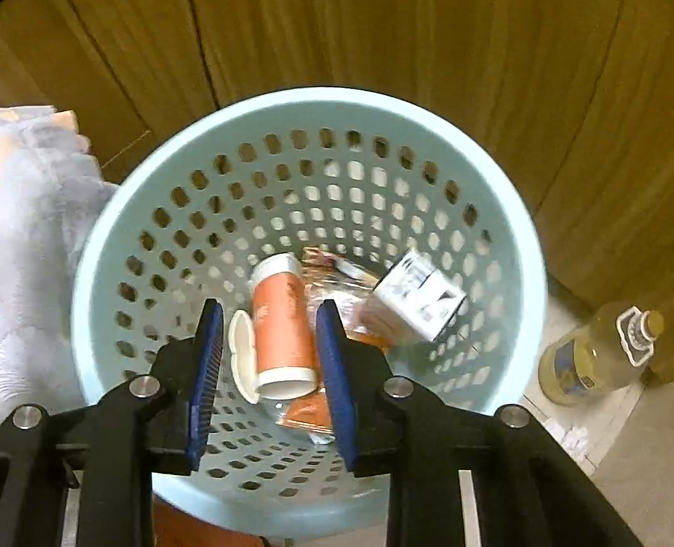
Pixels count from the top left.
**Question:** From this vantage point, how far off is the point at <405, 67>?
**Answer:** 65.6 cm.

**Question:** Of the two, the point at <249, 130> and the point at <244, 409>, which one is farther back?
**Answer:** The point at <244, 409>.

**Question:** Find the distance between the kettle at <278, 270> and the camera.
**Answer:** Not in view.

